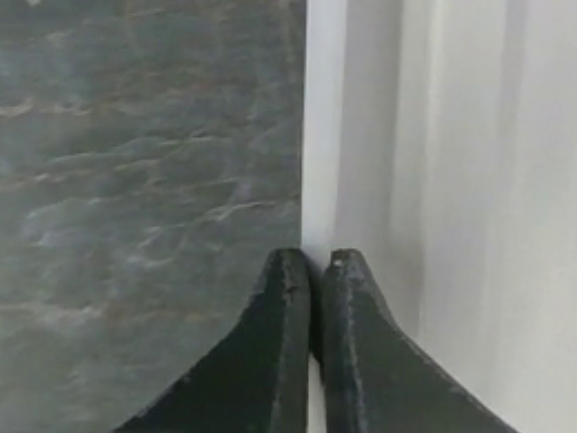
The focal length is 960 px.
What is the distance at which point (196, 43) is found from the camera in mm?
294

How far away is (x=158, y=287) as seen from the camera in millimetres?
293

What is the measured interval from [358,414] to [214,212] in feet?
0.698

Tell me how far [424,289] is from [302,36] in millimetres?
149

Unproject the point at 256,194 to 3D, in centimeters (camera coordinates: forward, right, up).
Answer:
(29.5, -0.9, 0.7)

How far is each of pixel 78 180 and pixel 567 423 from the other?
6.48 inches

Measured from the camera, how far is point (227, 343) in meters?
0.103

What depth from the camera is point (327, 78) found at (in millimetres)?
138

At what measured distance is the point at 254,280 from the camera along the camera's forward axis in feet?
0.967

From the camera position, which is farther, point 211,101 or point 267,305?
point 211,101

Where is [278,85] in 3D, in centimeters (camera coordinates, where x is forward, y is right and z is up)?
(29.5, -0.3, 4.1)

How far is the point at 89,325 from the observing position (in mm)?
292

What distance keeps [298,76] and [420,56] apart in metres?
0.151

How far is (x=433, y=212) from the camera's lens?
160 mm

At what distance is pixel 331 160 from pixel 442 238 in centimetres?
3.1

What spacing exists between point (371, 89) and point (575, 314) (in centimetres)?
6.5

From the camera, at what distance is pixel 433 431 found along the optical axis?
0.080 m

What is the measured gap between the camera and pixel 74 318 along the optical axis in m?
0.291

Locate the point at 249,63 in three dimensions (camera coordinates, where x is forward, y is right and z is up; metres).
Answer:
(0.295, -0.012, 0.048)
